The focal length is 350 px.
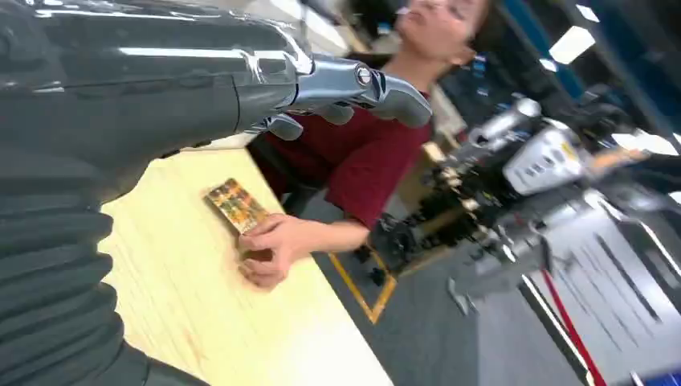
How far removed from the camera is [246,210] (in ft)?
1.641

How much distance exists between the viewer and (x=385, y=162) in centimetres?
65.1

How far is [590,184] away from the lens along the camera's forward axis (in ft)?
5.102

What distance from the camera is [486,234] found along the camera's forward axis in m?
1.771

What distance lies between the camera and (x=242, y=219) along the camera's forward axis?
48.2 cm

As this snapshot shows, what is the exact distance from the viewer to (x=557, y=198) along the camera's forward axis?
1.611 m

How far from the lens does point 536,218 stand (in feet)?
5.332
